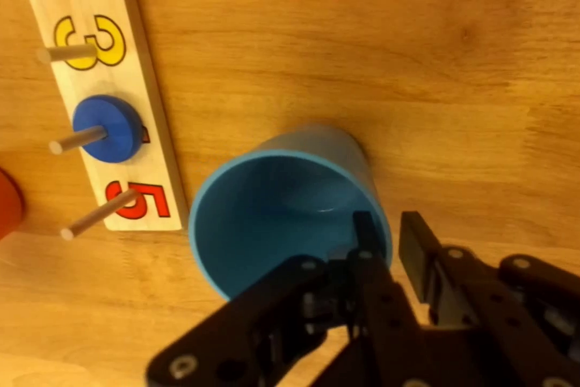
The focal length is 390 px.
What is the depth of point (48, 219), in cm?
27.6
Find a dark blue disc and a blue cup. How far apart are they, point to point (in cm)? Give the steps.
Dark blue disc: pixel (109, 129), depth: about 21.6 cm
Blue cup: pixel (241, 215), depth: about 19.4 cm
Gap across the image: about 8.9 cm
Depth gap = 21.6 - 19.4 = 2.2 cm
Straight-line distance = sqrt(gap across the image^2 + depth gap^2) = sqrt(8.9^2 + 2.2^2) = 9.2 cm
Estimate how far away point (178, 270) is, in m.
0.27
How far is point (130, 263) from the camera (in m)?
0.28
